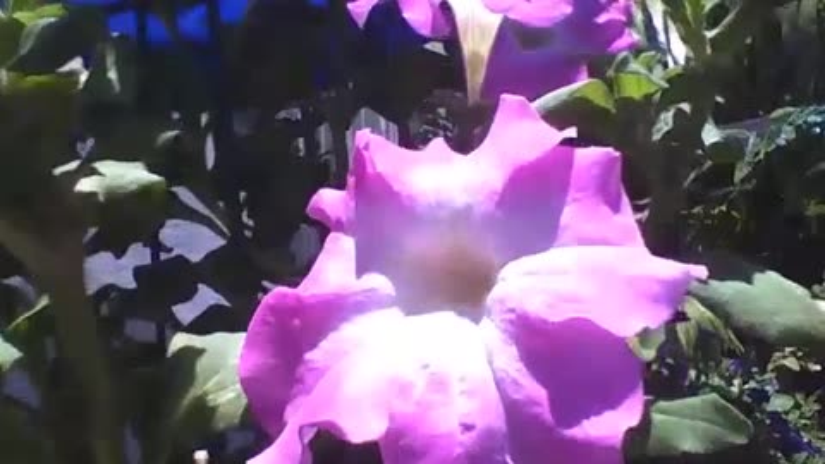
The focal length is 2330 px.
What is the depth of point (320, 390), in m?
0.357
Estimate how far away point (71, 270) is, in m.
0.400
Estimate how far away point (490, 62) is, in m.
0.410
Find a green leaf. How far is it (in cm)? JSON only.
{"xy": [690, 428], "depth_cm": 41.2}
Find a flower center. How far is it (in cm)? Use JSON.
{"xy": [447, 275], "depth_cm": 37.7}
